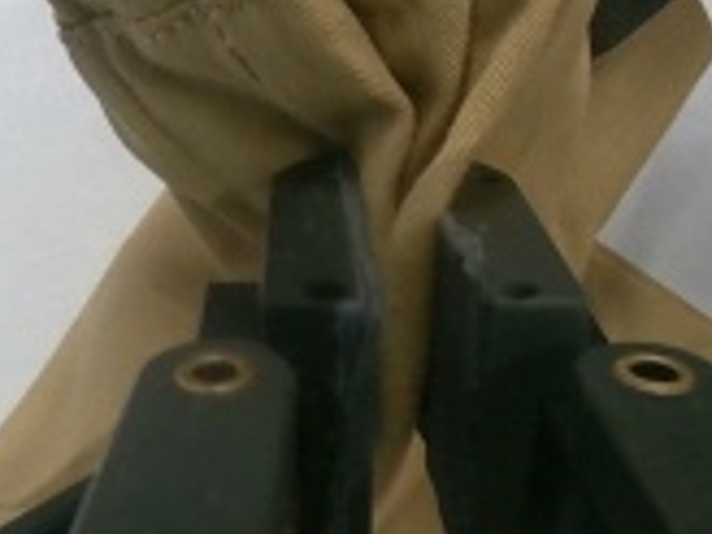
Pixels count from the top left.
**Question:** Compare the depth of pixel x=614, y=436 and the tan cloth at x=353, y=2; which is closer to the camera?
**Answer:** Pixel x=614, y=436

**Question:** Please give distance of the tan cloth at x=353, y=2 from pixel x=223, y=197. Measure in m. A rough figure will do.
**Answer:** 0.03 m

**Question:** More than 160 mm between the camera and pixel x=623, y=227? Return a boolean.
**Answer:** True

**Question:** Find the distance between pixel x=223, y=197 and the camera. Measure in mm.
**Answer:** 119 mm

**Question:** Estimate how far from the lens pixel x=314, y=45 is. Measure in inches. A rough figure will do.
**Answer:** 4 in

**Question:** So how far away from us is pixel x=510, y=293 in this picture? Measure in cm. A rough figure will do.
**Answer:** 9 cm

